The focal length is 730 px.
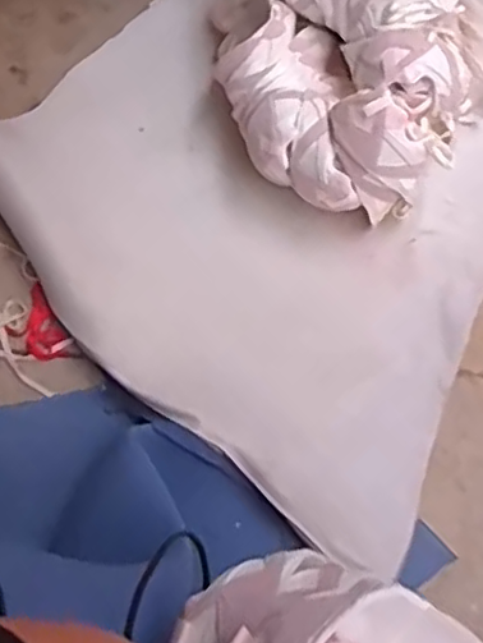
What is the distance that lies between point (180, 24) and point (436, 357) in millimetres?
766

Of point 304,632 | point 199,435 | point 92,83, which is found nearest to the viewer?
point 304,632

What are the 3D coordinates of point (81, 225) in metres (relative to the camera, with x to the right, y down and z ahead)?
(-0.236, -0.143, 1.047)

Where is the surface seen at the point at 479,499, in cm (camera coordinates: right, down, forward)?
(26.6, 18.9, 90.9)

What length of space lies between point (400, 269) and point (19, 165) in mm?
578

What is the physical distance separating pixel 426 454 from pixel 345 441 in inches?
3.71

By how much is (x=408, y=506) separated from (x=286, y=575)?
0.392 meters

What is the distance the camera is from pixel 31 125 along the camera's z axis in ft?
3.609

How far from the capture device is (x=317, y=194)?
102.1 cm

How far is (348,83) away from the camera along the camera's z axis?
1.095 metres

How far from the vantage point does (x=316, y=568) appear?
22.78 inches

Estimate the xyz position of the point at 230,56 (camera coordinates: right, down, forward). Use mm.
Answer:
(-16, -406, 1063)

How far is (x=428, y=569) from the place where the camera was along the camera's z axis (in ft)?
2.905

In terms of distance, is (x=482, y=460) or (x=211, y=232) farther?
(x=211, y=232)

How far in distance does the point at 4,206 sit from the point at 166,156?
0.271 metres

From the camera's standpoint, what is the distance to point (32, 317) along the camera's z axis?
998 millimetres

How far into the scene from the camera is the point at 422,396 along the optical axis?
973 millimetres

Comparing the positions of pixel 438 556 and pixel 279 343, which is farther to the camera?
pixel 279 343

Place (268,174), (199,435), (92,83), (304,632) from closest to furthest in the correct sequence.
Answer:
(304,632)
(199,435)
(268,174)
(92,83)

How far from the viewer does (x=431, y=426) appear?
956mm

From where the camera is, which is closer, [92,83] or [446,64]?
[446,64]

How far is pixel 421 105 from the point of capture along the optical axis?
0.987 m

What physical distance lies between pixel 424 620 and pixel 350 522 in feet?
1.272
